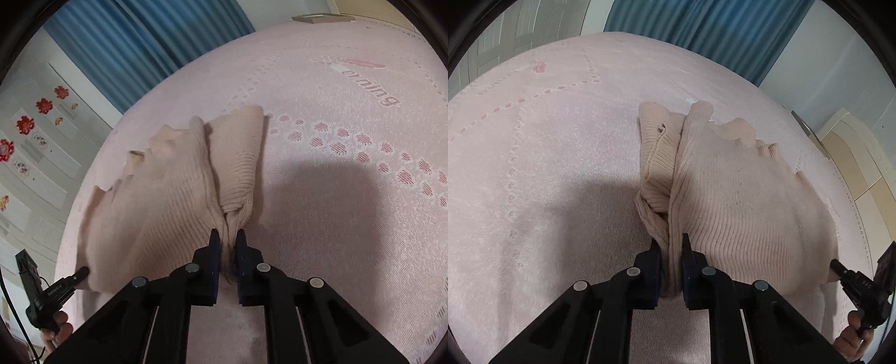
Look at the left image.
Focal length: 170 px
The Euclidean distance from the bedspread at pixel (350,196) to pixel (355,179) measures 0.02 m.
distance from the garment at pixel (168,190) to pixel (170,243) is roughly 0.06 m
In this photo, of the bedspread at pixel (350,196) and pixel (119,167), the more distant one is pixel (119,167).
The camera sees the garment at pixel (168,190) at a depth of 0.18 m.
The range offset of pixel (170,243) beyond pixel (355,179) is 0.03 m.
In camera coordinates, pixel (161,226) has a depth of 0.16 m.
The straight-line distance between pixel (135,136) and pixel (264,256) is 0.54 m.
